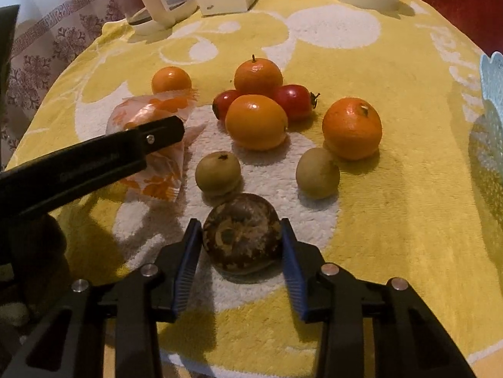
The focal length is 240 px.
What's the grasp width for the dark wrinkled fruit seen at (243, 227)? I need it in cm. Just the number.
3.8
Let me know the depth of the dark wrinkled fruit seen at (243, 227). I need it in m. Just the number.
0.105
